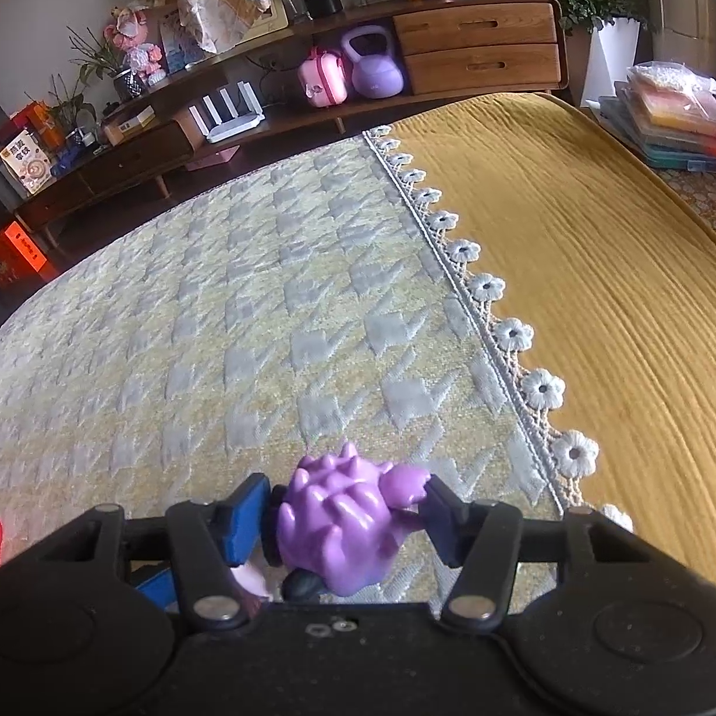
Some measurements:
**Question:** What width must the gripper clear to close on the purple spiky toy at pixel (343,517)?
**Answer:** about 3.8 cm

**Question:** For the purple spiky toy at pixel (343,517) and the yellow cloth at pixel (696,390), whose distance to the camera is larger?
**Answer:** the yellow cloth

